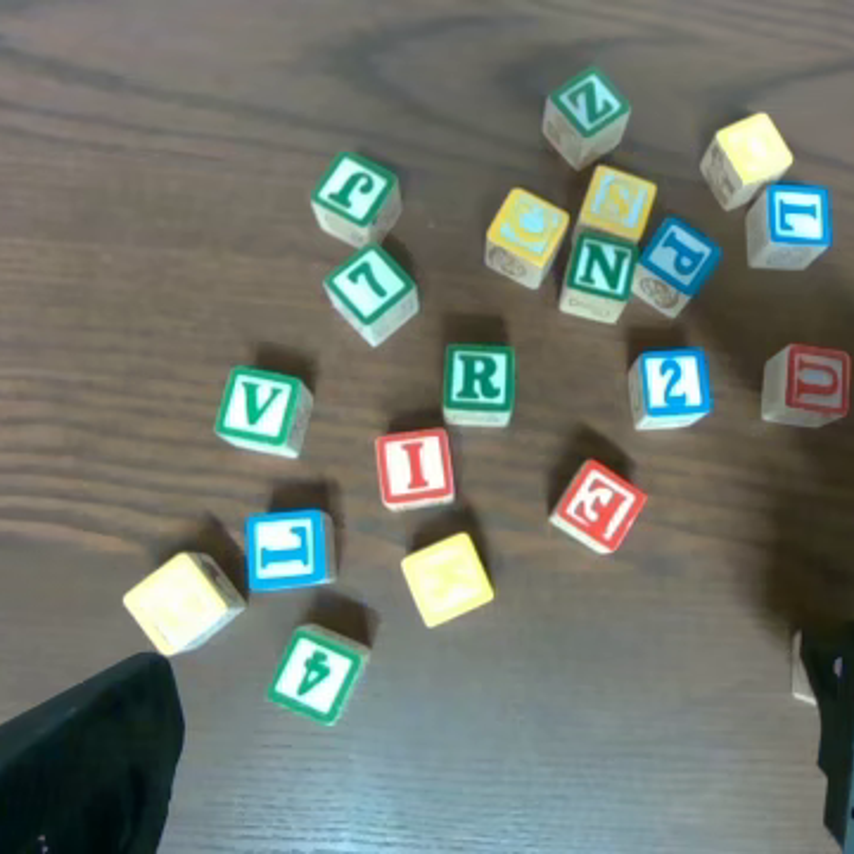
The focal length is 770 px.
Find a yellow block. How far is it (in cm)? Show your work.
Location: (447, 572)
Opposite edges: (414, 593), (482, 565)
Apparent size = sqrt((482 - 414)^2 + (593 - 565)^2) = 74 px
Physical size: about 3.0 cm
Depth = focal length * physical size / apparent size = 770 * 3.0 / 74 = 31.2 cm
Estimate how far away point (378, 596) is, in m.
0.342
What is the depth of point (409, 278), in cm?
34.0
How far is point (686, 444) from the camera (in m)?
0.369
